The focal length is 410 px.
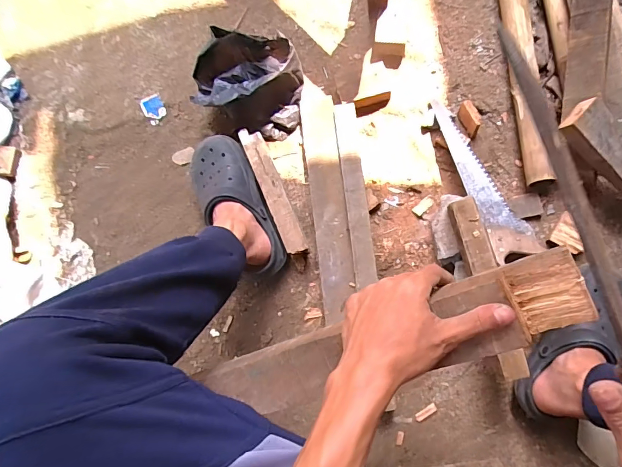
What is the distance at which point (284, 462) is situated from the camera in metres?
0.32

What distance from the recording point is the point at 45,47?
0.91 m

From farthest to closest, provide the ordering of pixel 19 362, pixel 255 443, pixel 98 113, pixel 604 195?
pixel 98 113 > pixel 604 195 > pixel 255 443 > pixel 19 362

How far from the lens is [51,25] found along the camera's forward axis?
928mm

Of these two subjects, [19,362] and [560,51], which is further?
[560,51]

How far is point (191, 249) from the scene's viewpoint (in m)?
0.51

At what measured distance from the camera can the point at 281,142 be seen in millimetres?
805

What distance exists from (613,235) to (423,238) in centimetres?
32.9

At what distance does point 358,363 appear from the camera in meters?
0.32

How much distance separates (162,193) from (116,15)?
1.332ft

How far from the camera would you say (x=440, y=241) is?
2.151ft

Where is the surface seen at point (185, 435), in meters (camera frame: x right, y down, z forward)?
(-0.090, 0.146, 0.305)

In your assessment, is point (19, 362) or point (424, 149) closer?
point (19, 362)

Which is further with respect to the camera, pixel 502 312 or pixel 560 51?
pixel 560 51

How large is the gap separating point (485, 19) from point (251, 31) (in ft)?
1.54

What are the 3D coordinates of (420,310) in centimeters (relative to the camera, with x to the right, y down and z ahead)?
(9.0, 6.3, 32.5)

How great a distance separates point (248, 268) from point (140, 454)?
0.41 meters

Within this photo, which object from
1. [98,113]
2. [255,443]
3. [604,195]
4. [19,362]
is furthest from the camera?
[98,113]

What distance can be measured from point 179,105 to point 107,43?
214 mm

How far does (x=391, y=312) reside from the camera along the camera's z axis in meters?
0.33

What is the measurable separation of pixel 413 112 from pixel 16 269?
0.79 m

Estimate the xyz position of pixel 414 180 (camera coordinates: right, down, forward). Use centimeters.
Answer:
(20.0, -10.1, 76.5)

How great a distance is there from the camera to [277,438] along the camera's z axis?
1.084 ft
